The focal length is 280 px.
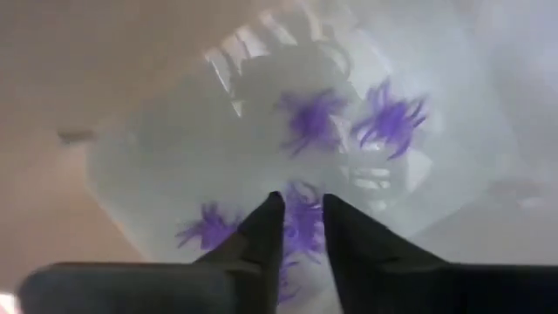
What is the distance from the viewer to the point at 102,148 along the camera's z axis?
13.1 cm

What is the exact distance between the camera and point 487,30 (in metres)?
0.124

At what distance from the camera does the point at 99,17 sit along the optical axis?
120 millimetres

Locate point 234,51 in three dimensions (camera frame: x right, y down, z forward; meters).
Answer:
(-0.021, -0.048, 0.124)

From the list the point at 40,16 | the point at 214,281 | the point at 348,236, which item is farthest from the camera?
the point at 40,16

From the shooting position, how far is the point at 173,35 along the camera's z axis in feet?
0.401

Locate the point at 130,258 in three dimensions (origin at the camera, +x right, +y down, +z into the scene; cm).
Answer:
(-7.6, 5.0, 14.2)

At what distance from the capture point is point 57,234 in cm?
13.8

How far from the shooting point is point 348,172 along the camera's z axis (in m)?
0.136

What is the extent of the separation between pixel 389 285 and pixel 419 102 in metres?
0.101

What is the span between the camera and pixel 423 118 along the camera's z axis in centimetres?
13.1

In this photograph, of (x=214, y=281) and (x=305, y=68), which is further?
(x=305, y=68)

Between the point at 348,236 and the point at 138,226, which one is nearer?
the point at 348,236

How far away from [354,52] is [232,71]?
5.5 centimetres

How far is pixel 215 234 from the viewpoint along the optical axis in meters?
0.141

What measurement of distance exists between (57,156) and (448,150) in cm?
18.4

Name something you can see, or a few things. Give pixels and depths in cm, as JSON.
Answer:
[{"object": "purple trinket", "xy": [302, 199], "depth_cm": 13.8}]

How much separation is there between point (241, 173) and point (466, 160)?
107 millimetres
